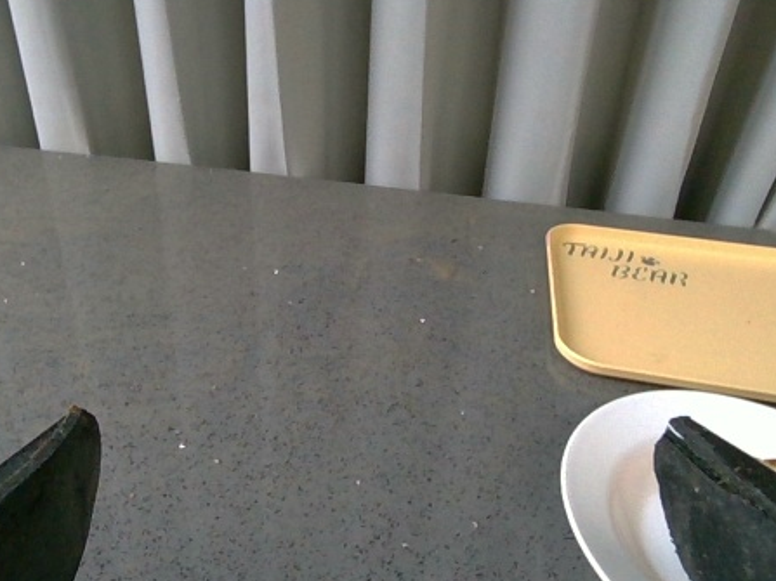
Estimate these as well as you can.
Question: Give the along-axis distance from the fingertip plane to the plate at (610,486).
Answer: About 197 millimetres

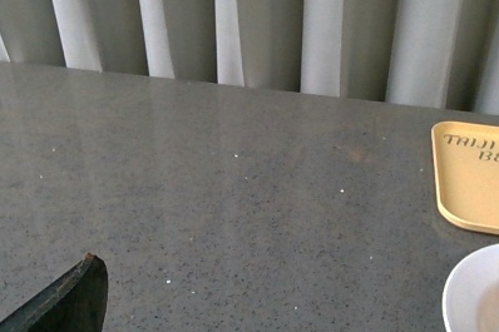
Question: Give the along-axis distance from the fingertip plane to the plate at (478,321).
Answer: About 186 millimetres

